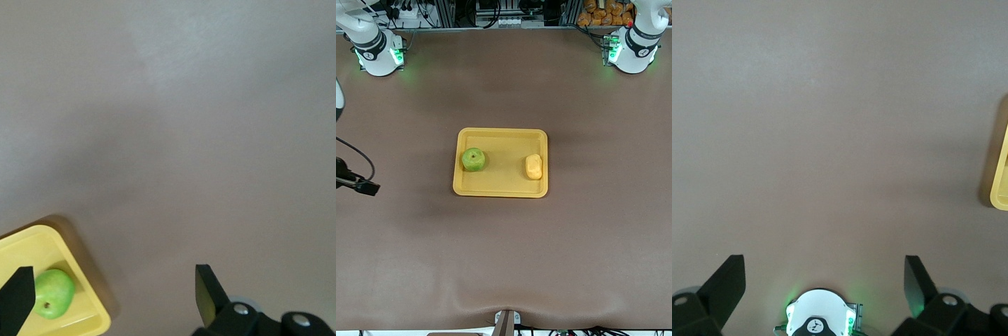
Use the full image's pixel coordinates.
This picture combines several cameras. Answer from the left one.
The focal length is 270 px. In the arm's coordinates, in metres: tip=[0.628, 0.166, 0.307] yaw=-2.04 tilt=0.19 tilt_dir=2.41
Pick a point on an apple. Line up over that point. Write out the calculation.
Apple: pixel (52, 294)
Spot straight below the gripper: (133, 152)
Error right in the picture: about -0.139 m
Error up in the picture: about -0.234 m
Picture right, in the arm's axes = (cos(yaw), sin(yaw)) = (cos(-2.04), sin(-2.04)) = (-0.452, -0.892)
Picture up, in the arm's axes = (-sin(yaw), cos(yaw)) = (0.892, -0.452)
Move = error right * picture right + error up * picture up = -0.139 * (-0.452, -0.892) + (-0.234) * (0.892, -0.452) = (-0.146, 0.230) m
New position = tip + move = (0.628, 0.166) + (-0.146, 0.230) = (0.482, 0.396) m
Length of the move = sqrt((-0.146)^2 + 0.230^2) = 0.272 m
Lined up to begin with (within 0.02 m)? 0.272 >= 0.02, so no
